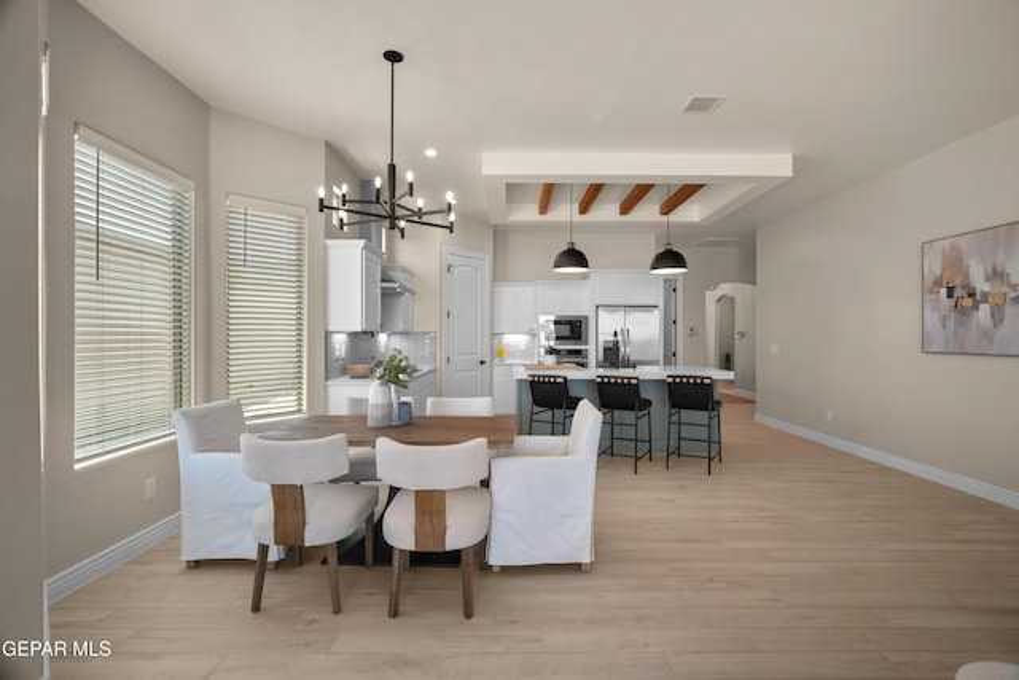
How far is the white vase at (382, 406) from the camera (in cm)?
293.0
